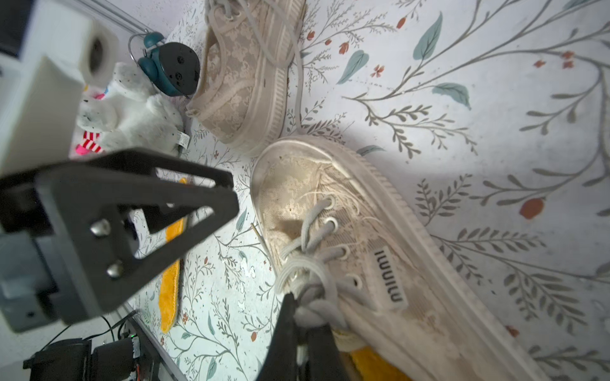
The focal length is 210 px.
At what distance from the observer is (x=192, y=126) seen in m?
0.425

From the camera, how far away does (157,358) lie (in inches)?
14.06

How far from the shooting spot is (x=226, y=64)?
0.666 feet

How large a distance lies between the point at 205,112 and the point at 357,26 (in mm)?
164

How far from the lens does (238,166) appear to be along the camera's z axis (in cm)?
29.6

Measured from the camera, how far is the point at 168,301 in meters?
0.342

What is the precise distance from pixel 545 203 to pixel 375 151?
97mm

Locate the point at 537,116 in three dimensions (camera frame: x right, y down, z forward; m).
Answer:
(0.127, -0.036, 0.115)

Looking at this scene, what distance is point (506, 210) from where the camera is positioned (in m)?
0.117

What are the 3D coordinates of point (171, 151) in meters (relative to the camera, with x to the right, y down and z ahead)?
(-0.263, -0.066, 0.428)

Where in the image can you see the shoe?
(380, 251)

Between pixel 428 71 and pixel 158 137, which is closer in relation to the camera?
pixel 428 71

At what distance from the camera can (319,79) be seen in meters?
0.223

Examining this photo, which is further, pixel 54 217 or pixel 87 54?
pixel 87 54

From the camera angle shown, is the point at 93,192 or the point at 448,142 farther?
the point at 448,142

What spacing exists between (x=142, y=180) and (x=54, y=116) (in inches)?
2.54

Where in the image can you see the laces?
(313, 264)

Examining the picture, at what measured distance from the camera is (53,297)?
0.303 ft

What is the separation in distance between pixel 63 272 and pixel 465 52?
0.247 m
